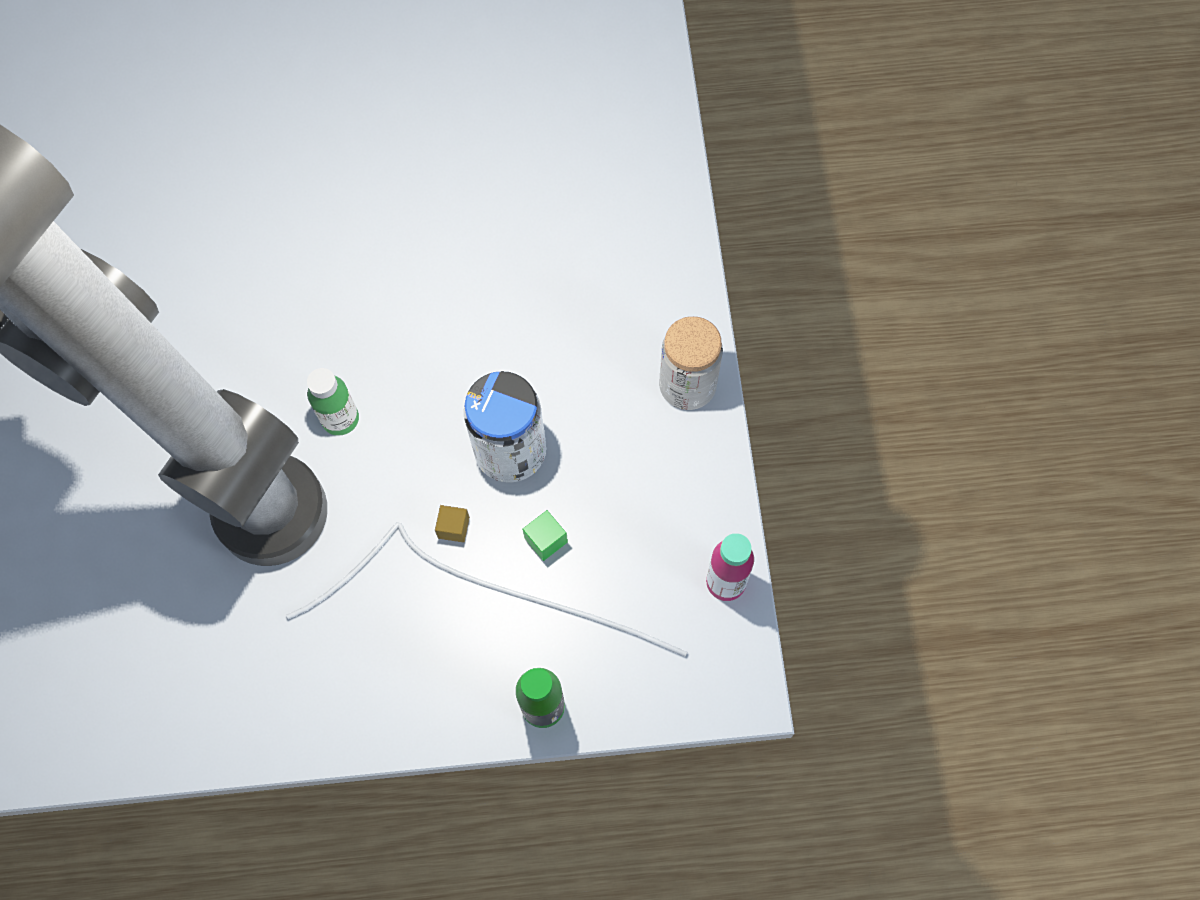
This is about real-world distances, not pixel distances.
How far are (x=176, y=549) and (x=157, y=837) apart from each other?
2.945 ft

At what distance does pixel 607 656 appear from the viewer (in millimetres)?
1340

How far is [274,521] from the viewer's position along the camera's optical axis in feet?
4.381

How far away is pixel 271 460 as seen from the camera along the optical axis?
1.230 metres

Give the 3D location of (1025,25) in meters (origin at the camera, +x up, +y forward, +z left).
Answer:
(0.897, 2.662, -0.899)

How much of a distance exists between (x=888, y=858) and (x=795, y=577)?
48.8 centimetres

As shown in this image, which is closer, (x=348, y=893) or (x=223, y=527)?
(x=223, y=527)

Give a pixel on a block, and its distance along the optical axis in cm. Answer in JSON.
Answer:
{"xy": [545, 535], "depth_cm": 135.5}

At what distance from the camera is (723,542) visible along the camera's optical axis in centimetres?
125.6

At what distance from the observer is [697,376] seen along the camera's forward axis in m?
1.356

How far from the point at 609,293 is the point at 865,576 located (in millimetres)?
943

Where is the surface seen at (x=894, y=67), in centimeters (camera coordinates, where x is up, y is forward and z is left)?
(79.7, 262.6, -61.4)

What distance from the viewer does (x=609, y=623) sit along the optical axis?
1.347 metres

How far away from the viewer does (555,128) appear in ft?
5.220

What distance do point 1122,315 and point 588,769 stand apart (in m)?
1.323

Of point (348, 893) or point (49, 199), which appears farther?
point (348, 893)

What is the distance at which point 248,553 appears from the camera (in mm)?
1351
